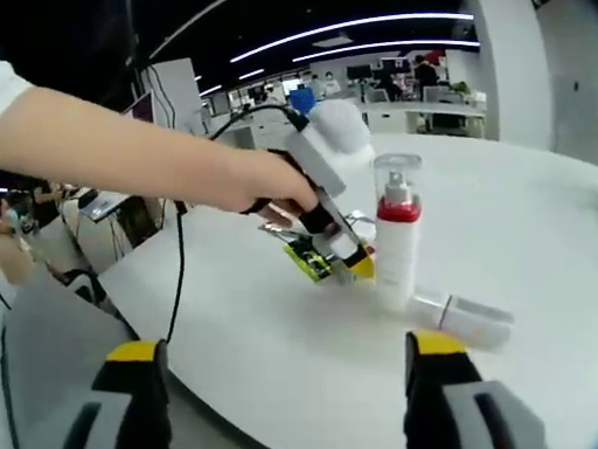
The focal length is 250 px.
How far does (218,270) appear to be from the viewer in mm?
380

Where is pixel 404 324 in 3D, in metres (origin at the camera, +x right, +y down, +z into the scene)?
(0.114, 0.105, 0.229)

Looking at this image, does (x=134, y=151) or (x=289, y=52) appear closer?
(x=134, y=151)

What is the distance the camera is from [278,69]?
499.5cm

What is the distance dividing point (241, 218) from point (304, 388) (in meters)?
0.410

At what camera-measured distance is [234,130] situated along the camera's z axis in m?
3.380

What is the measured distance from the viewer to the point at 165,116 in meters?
3.696

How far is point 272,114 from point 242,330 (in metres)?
3.062

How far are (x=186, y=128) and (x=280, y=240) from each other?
4.211 metres

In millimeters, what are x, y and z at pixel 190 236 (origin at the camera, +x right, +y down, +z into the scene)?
(-241, 27, 512)

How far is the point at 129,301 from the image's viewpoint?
34.2 centimetres

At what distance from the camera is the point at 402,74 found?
3670 mm

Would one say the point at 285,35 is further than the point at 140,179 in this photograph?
Yes

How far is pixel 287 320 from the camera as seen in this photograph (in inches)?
10.56

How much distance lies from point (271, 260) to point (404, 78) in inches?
180.93

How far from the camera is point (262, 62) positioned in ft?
15.932

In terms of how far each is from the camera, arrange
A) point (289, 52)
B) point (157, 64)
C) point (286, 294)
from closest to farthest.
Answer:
point (286, 294)
point (157, 64)
point (289, 52)

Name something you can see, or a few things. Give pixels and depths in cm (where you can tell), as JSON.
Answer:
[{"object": "white tube", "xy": [464, 319], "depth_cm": 18.6}, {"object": "cable", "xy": [181, 267]}]
